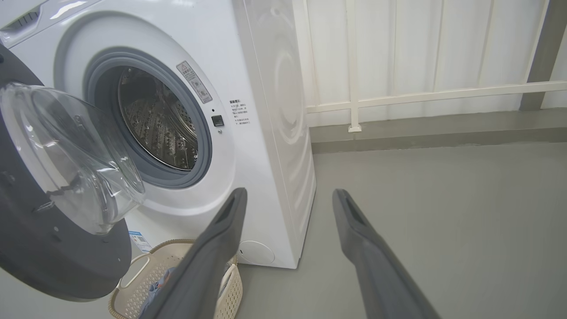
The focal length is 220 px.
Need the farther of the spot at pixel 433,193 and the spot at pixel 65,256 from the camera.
The spot at pixel 433,193
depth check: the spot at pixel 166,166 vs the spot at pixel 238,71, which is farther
The spot at pixel 166,166
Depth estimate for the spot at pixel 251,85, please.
36.3 centimetres
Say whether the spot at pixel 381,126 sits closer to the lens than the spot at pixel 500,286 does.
No
